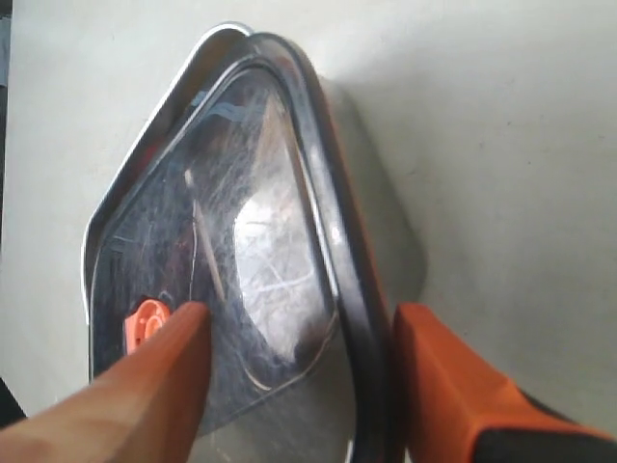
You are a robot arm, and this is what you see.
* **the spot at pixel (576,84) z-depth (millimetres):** 152
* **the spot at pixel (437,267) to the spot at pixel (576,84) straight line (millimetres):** 80
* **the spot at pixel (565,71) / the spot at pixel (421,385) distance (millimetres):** 115
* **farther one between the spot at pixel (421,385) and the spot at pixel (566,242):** spot at pixel (566,242)
